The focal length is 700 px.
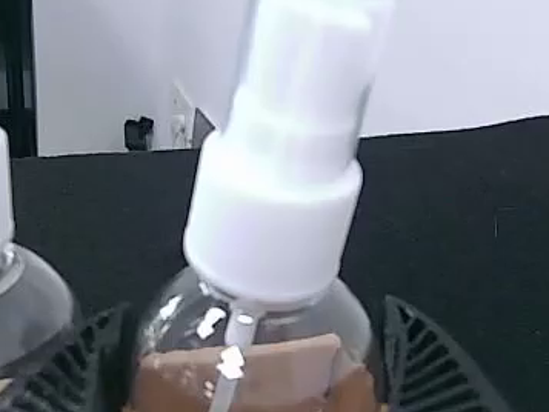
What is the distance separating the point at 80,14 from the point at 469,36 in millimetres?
1219

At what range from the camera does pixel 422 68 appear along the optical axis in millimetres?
663

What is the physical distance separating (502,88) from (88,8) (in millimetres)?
1250

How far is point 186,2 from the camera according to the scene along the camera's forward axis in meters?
1.240

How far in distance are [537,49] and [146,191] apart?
33.7 cm

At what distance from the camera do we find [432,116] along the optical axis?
0.660m

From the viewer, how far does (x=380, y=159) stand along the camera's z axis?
1.287 feet

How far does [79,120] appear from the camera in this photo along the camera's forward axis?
1.763 meters

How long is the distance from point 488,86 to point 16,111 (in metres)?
1.424

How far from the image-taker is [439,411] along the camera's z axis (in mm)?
98

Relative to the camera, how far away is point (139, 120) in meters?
1.695

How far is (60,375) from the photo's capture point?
10.3cm

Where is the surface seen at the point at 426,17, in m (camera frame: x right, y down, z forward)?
(0.139, -0.172, 0.645)

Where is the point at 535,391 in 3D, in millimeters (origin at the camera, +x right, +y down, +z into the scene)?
(94, 67, 258)

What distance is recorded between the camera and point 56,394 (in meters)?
0.099

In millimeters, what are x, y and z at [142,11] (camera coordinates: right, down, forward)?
(-307, -452, 1605)

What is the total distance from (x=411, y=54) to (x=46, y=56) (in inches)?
47.91

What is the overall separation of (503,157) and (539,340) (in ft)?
0.480
